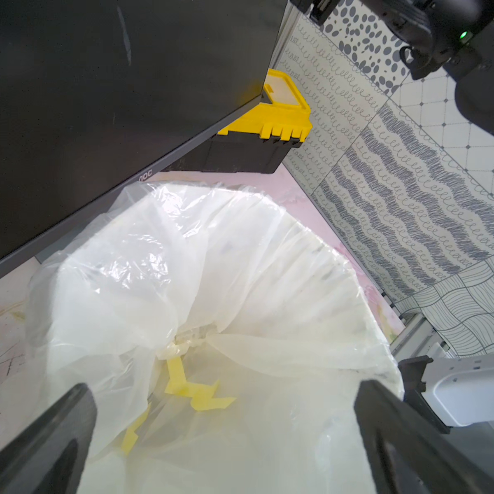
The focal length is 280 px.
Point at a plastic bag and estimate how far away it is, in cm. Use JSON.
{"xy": [196, 275], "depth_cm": 23.1}
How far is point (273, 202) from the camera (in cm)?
24.0
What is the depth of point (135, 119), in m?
0.263
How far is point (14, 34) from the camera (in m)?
0.145
